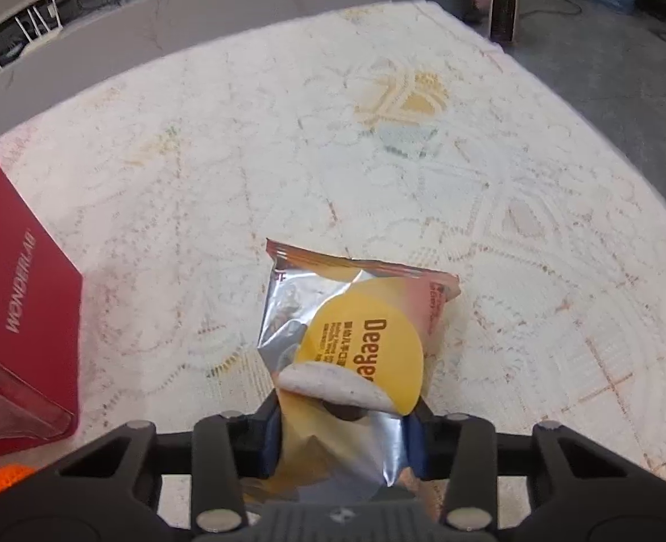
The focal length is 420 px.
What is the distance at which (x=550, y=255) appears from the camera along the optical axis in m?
0.21

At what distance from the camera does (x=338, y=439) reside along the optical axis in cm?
10.3

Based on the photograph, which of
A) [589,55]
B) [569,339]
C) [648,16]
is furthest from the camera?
[648,16]

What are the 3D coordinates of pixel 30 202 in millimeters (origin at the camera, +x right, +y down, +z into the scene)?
(-286, -69, 326)

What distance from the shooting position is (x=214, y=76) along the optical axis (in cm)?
40.1

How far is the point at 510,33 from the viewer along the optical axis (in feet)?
3.82

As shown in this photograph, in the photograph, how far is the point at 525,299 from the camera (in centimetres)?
20.0

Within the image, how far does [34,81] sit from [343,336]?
189.0cm

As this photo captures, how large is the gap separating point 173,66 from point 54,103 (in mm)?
1460

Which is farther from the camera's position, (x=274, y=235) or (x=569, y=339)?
(x=274, y=235)

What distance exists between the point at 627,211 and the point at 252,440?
263 mm

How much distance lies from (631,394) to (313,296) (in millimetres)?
159

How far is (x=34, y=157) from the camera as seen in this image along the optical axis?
380 mm

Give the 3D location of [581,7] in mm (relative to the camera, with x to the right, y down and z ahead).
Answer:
(1194, -1320, 1530)

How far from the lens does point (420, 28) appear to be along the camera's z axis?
41.7 cm

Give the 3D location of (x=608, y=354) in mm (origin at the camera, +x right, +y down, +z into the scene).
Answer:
(136, 39, 176)

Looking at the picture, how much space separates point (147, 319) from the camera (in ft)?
0.74

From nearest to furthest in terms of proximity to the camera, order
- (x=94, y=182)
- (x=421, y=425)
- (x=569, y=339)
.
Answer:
(x=421, y=425)
(x=569, y=339)
(x=94, y=182)

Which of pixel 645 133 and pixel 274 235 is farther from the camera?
pixel 645 133

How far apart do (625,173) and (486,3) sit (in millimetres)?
1451

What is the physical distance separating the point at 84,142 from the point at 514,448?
448 millimetres

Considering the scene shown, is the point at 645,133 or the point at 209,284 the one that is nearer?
the point at 209,284

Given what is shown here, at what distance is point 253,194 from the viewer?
0.27 m
